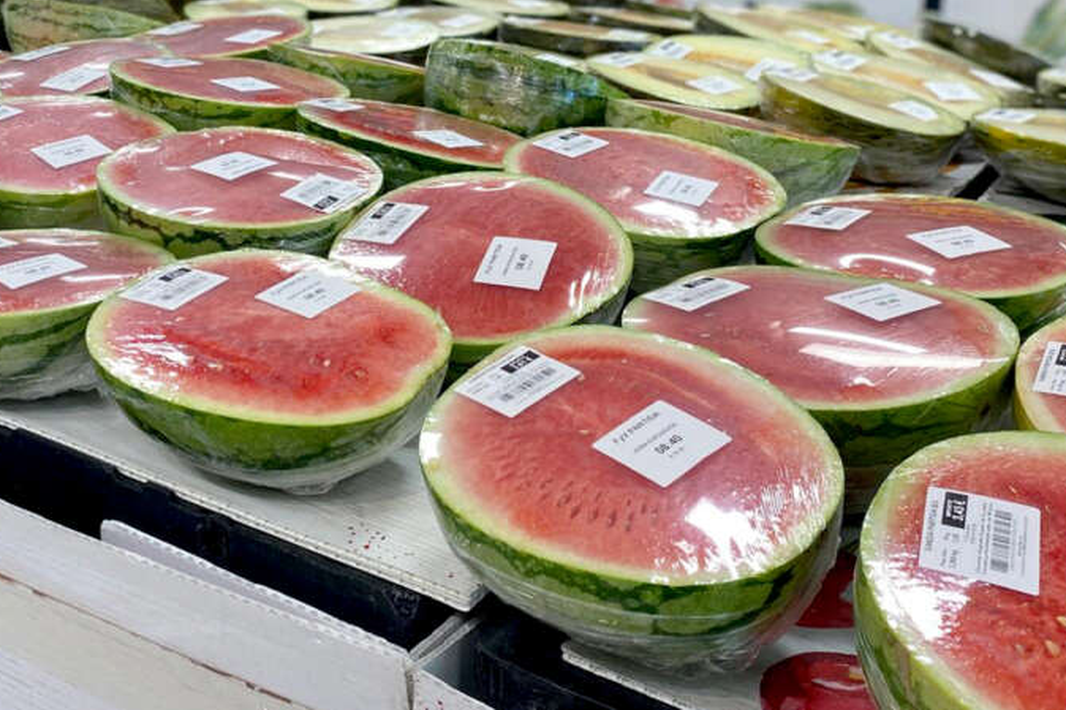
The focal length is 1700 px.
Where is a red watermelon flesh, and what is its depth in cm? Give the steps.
Pixel: (835, 339)
Opposite edges: (627, 313), (1009, 358)
Apparent size = √((1009 − 627)² + (358 − 313)²) = 385 px
Real size ≈ 26.2 cm
Distance from the camera = focal length × real size / apparent size = 1700 × 26.2 / 385 = 115.7 cm
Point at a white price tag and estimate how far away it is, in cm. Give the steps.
Pixel: (661, 441)
Opposite edges: (592, 446), (728, 440)
Apparent size = √((728 − 592)² + (446 − 440)²) = 136 px
Real size ≈ 8.2 cm
Distance from the camera = focal length × real size / apparent size = 1700 × 8.2 / 136 = 102.5 cm
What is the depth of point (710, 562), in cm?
93.5
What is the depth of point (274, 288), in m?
1.205
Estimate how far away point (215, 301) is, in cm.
119.5
